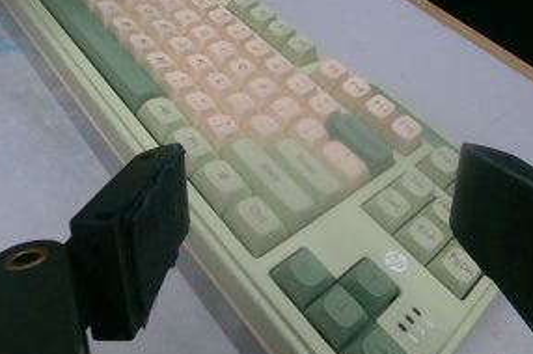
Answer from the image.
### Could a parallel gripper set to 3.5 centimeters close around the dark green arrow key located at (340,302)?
Yes.

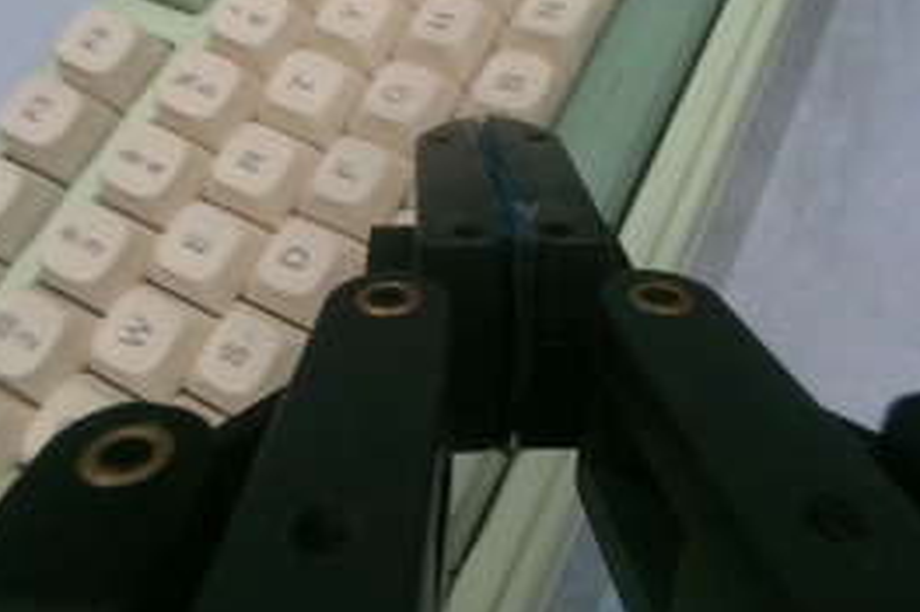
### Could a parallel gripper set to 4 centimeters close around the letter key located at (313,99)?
Yes.

